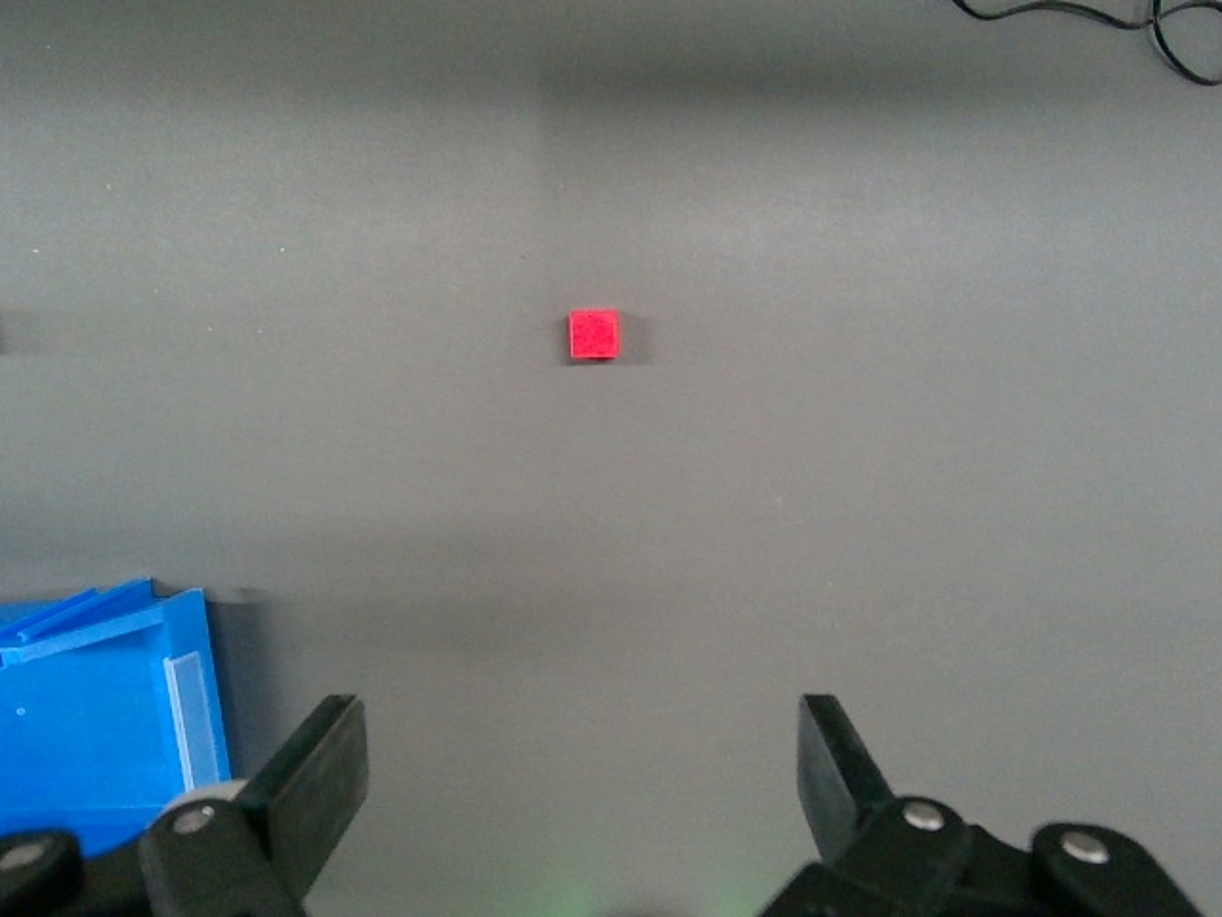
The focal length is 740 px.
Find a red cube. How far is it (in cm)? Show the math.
Position in the image: (592, 325)
Endpoints: (594, 310), (594, 360)
Size in the image = 360 − 310 = 50 px
Real size ≈ 3.9 cm
Distance = focal length × real size ÷ size in the image = 740 × 3.9 ÷ 50 = 57.7 cm
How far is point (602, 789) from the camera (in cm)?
67.8
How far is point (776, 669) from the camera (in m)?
0.649
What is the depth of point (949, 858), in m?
0.095
